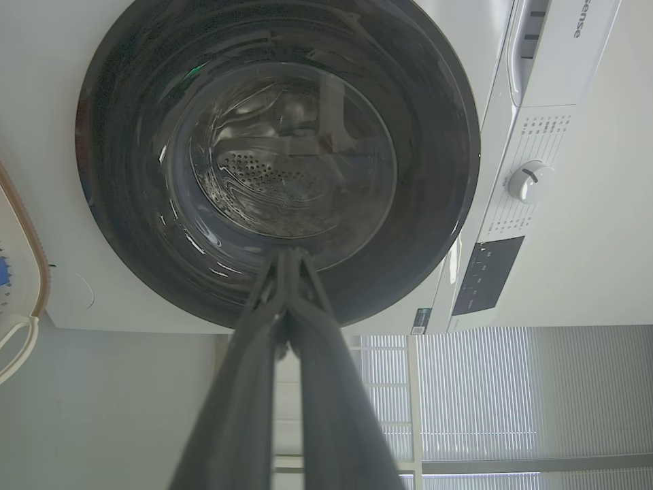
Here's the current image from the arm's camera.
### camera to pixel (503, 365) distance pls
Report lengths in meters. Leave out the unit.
1.777

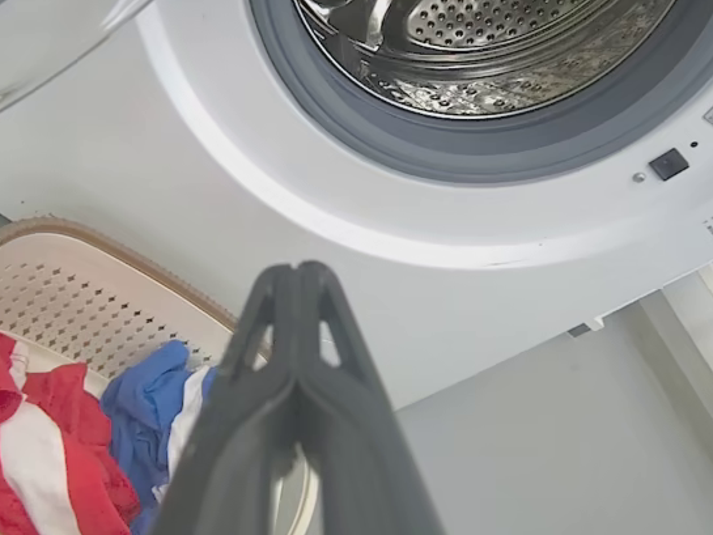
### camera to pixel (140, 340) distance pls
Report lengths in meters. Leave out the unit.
0.566

